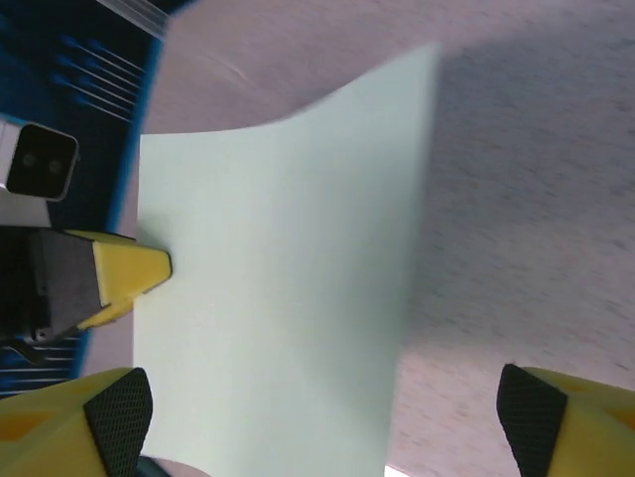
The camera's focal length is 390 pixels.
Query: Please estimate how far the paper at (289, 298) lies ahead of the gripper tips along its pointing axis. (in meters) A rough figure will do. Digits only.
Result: 0.09
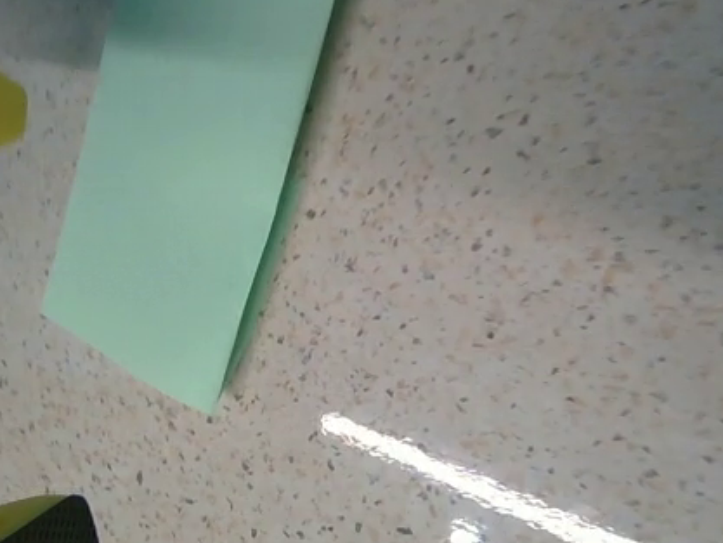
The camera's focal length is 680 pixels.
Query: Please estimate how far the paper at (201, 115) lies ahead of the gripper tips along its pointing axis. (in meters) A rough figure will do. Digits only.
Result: 0.19
